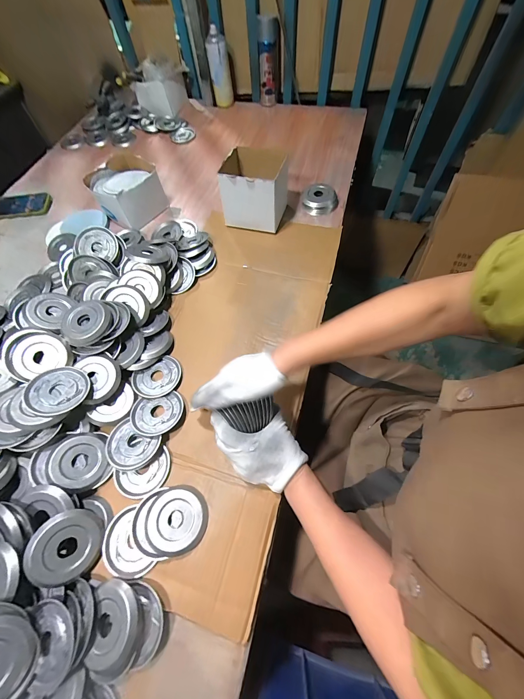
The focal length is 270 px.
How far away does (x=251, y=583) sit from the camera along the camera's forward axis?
0.364m

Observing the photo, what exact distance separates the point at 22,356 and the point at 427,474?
59.8cm

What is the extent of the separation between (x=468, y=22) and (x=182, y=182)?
2.858ft

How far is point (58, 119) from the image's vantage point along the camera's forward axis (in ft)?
4.680

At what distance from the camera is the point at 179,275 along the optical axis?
0.603 metres

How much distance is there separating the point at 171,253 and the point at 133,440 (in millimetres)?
400

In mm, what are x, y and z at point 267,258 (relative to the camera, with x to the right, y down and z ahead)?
(12, -212, 622)

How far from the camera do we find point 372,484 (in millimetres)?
357

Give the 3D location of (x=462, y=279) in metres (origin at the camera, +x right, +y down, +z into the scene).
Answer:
(0.217, -0.075, 0.291)

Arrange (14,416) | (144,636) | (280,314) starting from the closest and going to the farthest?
(144,636) < (14,416) < (280,314)

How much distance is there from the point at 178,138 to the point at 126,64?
0.646 meters

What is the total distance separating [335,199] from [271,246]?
0.764 feet

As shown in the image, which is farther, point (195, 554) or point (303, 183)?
point (303, 183)

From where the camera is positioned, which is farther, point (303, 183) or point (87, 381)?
point (303, 183)

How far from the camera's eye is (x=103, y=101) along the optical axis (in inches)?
42.77

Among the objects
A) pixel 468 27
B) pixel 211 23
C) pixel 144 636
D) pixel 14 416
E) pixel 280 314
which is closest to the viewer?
pixel 144 636

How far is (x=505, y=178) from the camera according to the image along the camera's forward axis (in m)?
1.006

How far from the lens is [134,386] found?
0.486m

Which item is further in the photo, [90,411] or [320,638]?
[320,638]

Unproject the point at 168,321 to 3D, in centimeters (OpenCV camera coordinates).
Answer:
(-19.4, -5.9, 56.1)

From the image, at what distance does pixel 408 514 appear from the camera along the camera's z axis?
27.7cm

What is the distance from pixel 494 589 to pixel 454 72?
1311 mm

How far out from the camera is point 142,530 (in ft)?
1.259
